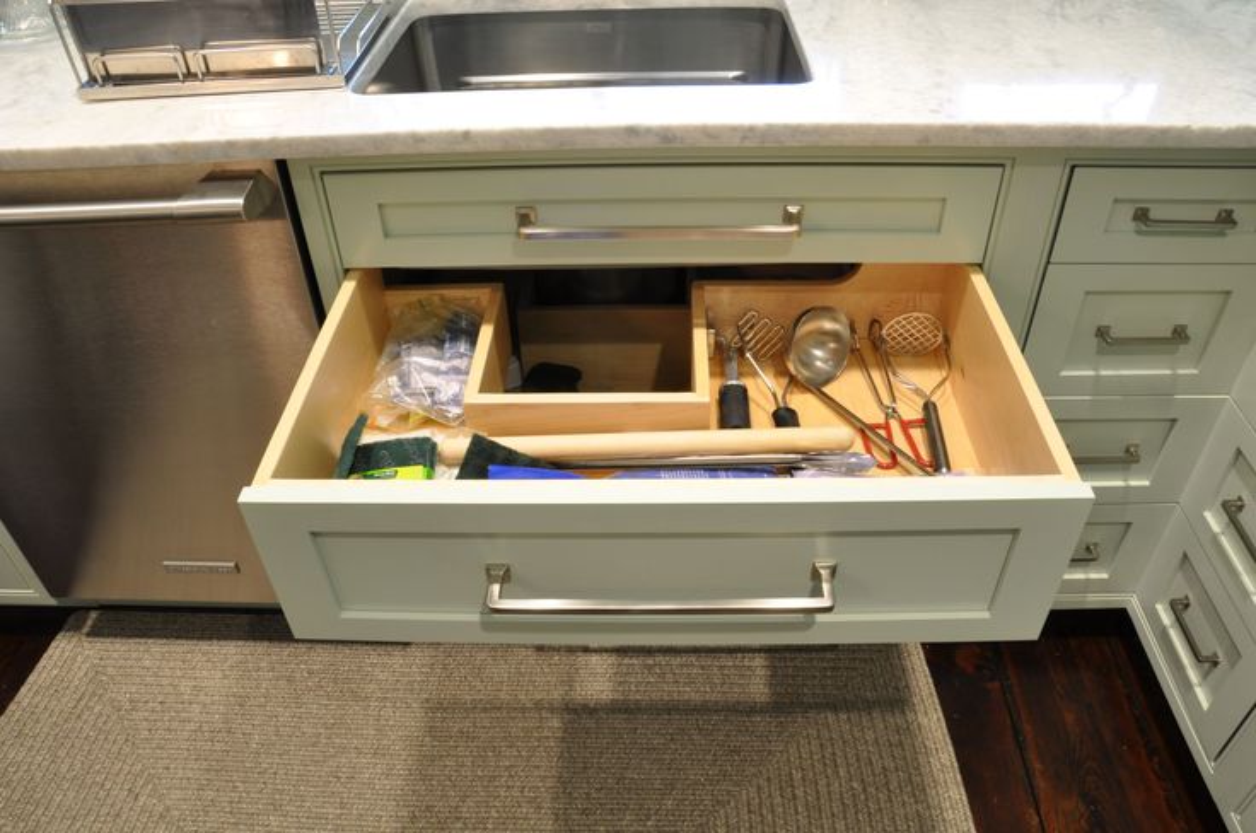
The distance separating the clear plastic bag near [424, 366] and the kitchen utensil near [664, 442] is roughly 1 ft.
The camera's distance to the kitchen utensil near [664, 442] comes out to 4 ft.
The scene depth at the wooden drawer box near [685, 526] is 4 ft.
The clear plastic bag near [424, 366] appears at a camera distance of 5 ft.
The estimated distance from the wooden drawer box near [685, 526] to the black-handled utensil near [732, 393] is 1 ft.
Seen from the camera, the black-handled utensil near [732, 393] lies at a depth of 5 ft.
